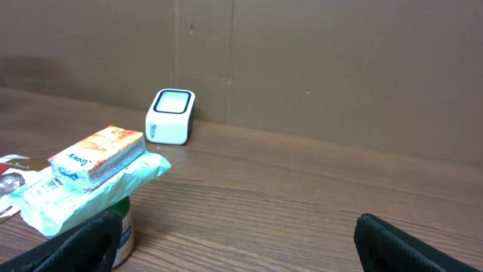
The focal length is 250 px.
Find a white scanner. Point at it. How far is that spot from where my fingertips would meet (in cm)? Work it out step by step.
Where the fingertips would meet: pixel (238, 224), depth ≈ 9.5 cm
White scanner: pixel (171, 116), depth ≈ 50.8 cm
Ahead = object depth - fingertip depth = 50.8 - 9.5 = 41.3 cm
Right of the fingertips ≈ -14.0 cm
Down from the fingertips ≈ -7.2 cm
Total distance = sqrt(ahead^2 + right^2 + down^2) = sqrt(41.3^2 + (-14.0)^2 + (-7.2)^2) = 44.2 cm
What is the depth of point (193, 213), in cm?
34.8
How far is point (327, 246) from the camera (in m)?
0.312
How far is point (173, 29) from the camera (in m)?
0.588
